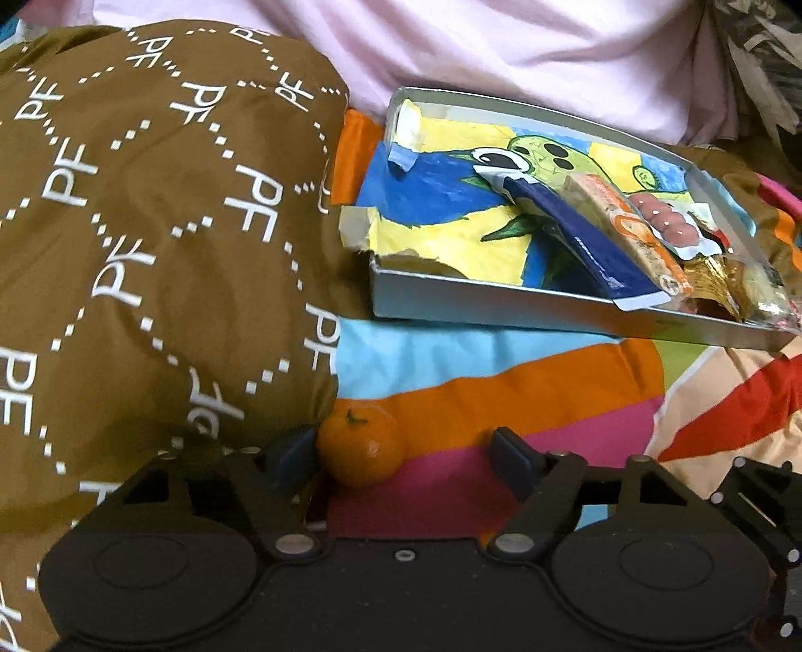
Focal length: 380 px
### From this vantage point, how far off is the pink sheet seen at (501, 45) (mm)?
276 mm from the camera.

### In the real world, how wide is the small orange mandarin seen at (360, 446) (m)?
Around 0.036 m, I'd say.

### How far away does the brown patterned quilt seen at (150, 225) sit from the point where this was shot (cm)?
12.4 cm or so.

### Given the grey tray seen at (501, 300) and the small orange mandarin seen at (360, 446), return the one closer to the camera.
The small orange mandarin, by the look of it.

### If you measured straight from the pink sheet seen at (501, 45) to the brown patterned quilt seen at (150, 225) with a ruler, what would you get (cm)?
Around 35.6 cm, point to point.

